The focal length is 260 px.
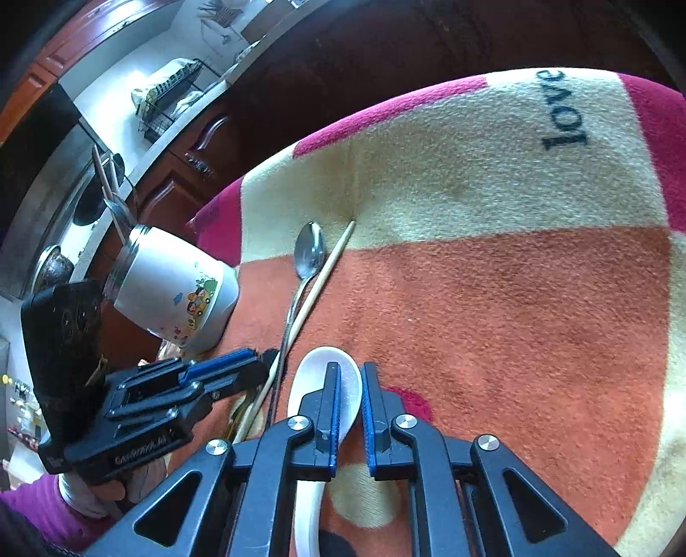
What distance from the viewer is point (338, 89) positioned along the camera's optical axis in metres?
0.672

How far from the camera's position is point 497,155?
0.320ft

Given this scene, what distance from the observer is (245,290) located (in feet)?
0.798

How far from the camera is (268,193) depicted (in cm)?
22.6

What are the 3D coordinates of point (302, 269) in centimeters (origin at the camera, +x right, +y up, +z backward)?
(-3.2, 2.6, -19.2)

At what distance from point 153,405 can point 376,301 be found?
0.454ft

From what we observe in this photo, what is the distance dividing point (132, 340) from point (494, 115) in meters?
0.949

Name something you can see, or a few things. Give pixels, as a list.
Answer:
- white ladle spoon [321, 385]

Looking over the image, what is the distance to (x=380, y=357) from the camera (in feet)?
0.418

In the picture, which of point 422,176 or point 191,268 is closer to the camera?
point 422,176

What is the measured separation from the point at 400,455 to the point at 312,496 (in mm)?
66

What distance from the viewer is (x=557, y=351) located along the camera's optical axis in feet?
0.252

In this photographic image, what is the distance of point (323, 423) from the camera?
0.261 feet

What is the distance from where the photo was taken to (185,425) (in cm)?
10.6

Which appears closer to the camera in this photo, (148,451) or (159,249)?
(148,451)

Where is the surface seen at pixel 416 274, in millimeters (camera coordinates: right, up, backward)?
(36, 15, -131)

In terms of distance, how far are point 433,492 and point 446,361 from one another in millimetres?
64

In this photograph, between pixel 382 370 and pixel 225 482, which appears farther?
pixel 382 370
